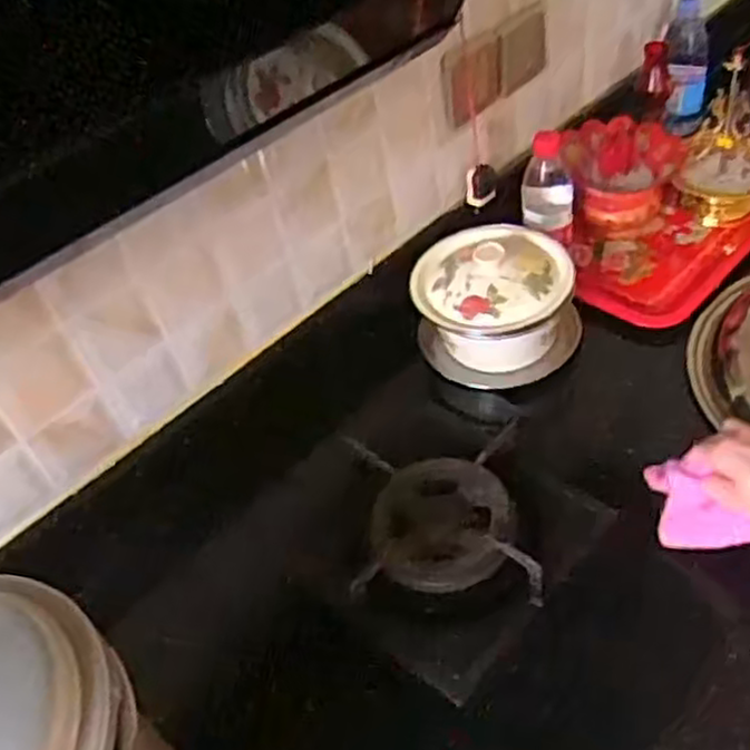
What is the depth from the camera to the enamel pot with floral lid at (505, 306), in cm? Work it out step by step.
Edges: (408, 289), (575, 289)
Actual size across the line of sight: about 19.6 cm
Size in pixels = 575 - 408 = 167 px
Focal length: about 820 px
Depth = focal length * actual size / size in pixels = 820 * 19.6 / 167 = 96.2 cm
